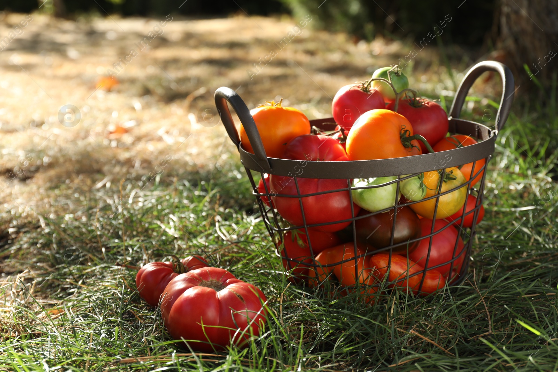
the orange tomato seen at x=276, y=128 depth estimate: 72.4 centimeters
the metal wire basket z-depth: 64.1 centimeters
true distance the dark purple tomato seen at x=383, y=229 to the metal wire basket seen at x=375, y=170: 7.7 centimeters
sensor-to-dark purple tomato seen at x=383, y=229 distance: 68.8 centimeters
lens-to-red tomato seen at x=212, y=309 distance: 63.8 centimeters
